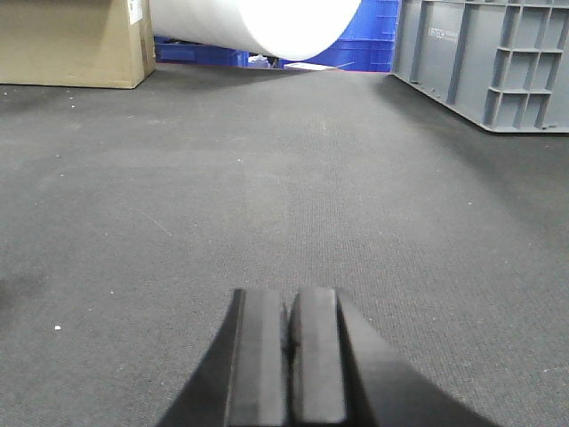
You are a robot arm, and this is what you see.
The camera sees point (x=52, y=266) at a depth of 14.6 in.
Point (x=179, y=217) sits 17.8 in from the camera.
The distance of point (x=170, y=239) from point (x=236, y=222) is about 2.7 in.
